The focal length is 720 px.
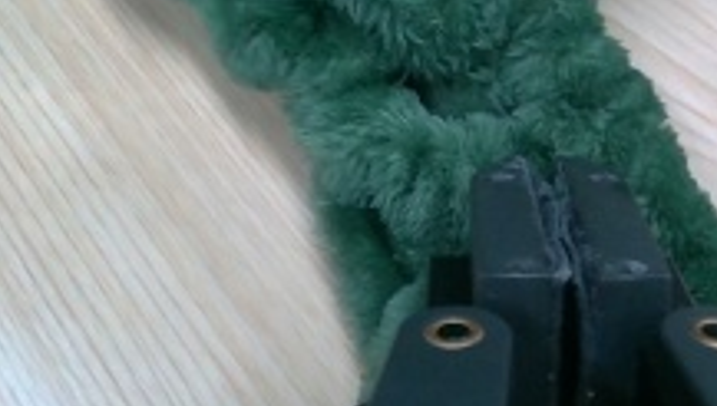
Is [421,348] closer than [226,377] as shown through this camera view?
Yes

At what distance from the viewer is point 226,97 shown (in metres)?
0.18

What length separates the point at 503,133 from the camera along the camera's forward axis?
0.12 metres

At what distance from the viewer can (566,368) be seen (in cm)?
8.5

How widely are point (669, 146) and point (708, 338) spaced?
53 millimetres

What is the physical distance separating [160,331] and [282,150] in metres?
0.05

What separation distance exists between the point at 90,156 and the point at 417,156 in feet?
0.32

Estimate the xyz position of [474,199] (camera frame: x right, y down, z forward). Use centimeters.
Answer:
(1.5, 0.0, 9.2)

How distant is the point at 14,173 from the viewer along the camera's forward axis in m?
0.18

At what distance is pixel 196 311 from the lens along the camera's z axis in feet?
0.53

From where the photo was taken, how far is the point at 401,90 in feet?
0.41

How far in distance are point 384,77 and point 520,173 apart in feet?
0.13

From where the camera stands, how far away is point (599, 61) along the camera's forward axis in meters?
0.12

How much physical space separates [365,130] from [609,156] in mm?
40

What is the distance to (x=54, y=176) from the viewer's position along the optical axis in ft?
0.59

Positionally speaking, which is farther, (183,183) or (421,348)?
(183,183)

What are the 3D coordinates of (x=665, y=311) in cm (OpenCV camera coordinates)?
(3.3, 1.2, 7.3)

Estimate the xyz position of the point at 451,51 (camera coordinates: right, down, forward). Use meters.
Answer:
(0.016, -0.026, 0.122)

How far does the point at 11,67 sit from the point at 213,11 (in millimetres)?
78

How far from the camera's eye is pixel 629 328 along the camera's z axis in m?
0.07

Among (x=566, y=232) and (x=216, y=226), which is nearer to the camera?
(x=566, y=232)
